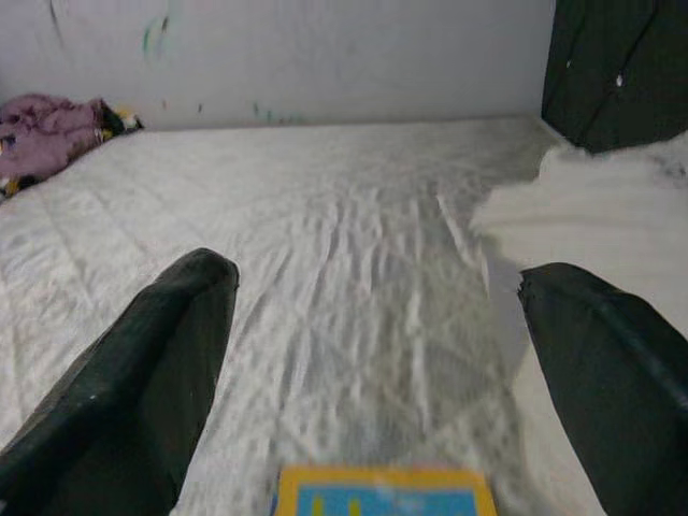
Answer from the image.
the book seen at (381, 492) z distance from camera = 33.5cm
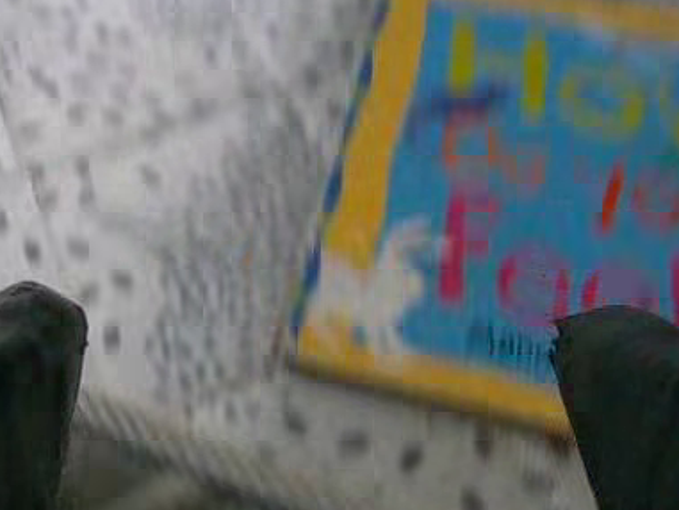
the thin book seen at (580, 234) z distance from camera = 25.4cm
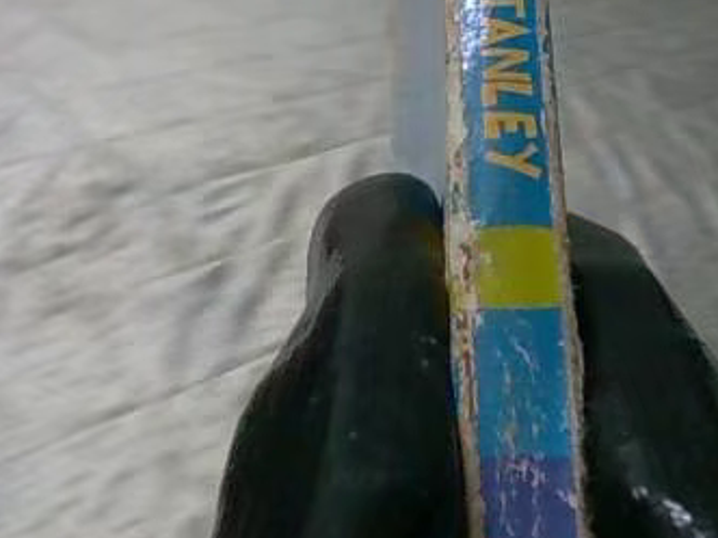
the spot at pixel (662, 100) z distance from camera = 81.7cm
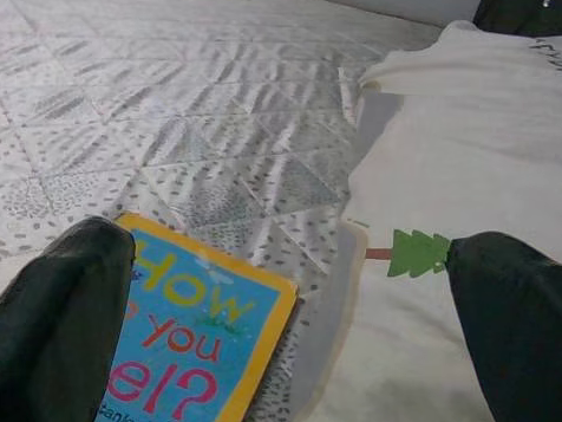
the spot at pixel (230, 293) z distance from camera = 36.4cm
